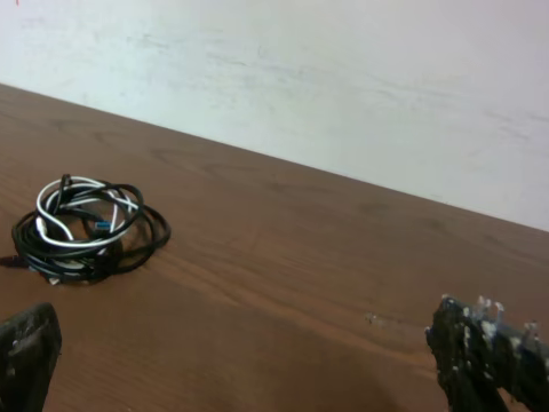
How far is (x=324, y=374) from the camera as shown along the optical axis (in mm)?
291

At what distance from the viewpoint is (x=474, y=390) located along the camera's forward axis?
0.088 m

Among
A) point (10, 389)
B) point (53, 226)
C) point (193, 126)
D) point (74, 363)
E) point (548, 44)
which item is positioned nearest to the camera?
point (10, 389)

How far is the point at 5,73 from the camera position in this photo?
710 millimetres

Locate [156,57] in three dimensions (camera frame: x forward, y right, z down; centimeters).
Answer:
(61.6, -20.3, -25.4)

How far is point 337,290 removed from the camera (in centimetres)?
37.7

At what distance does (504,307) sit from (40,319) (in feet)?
1.443

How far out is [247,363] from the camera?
0.932ft

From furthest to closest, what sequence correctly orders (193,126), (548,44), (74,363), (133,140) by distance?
(193,126) → (133,140) → (548,44) → (74,363)

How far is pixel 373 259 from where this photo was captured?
1.424 ft

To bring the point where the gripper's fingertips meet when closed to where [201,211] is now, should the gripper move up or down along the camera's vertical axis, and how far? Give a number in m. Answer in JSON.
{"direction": "up", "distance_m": 0.028}

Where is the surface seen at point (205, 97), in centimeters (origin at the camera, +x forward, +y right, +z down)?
(62.6, -11.9, -18.5)

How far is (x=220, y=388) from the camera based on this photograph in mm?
262

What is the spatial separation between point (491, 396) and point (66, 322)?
0.293m

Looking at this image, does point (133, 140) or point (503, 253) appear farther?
point (133, 140)

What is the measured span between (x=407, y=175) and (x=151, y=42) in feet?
1.552

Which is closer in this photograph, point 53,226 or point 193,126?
point 53,226

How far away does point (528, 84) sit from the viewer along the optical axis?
510 millimetres

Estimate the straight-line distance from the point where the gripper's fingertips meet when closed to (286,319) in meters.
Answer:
0.245

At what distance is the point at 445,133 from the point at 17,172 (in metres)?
0.595

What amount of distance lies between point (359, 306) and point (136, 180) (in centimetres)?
32.4

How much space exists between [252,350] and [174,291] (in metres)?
0.090

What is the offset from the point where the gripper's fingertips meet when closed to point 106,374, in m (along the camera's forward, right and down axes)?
(0.157, -0.109, 0.085)

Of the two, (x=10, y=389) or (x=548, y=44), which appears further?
(x=548, y=44)

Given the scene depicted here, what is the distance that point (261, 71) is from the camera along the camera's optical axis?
0.585 meters

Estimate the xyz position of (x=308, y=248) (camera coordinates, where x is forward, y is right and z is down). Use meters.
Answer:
(0.428, 0.037, 0.049)

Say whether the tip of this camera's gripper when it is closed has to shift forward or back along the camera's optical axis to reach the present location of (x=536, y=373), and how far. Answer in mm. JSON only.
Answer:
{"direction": "back", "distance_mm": 26}
